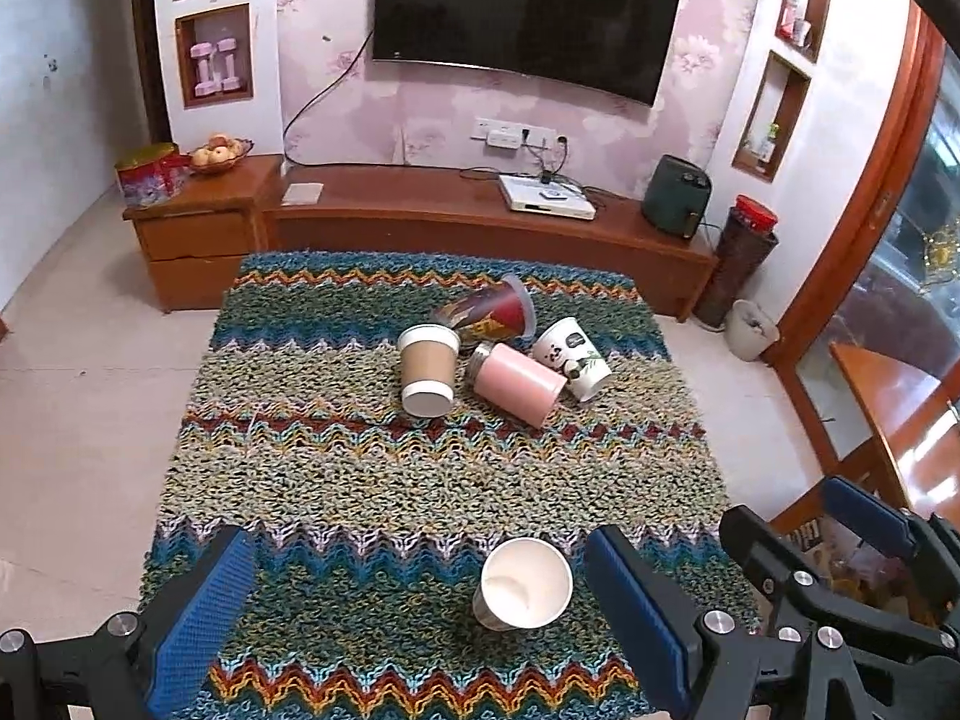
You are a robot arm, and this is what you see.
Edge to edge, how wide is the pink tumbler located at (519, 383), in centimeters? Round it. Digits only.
9

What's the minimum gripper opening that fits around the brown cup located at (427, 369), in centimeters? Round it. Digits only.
6

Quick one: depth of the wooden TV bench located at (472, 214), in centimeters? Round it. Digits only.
136

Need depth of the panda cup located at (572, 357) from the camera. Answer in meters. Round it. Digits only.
0.49

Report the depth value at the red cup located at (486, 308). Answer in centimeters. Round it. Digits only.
52

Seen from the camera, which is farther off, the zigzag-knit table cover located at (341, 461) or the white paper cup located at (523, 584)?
zigzag-knit table cover

